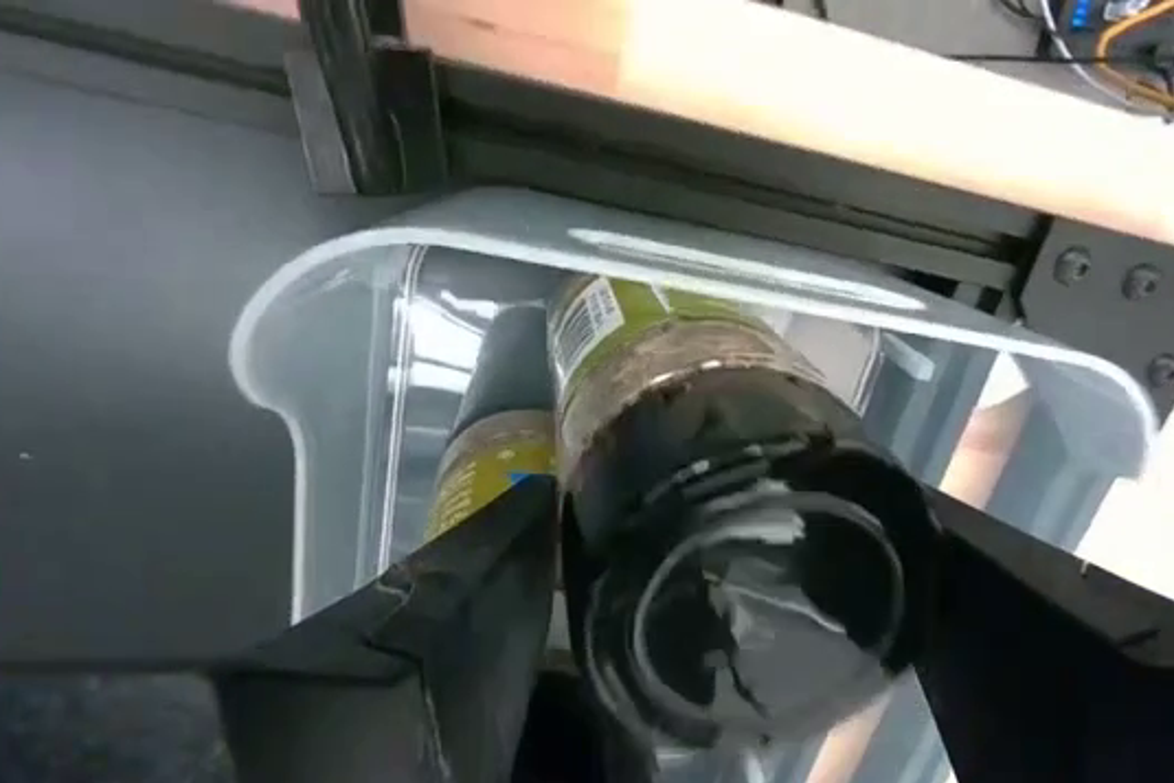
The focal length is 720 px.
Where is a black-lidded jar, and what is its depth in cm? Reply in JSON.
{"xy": [749, 529], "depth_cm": 7.7}
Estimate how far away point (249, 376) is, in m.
0.090
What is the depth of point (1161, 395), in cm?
18.9
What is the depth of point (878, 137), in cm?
17.2
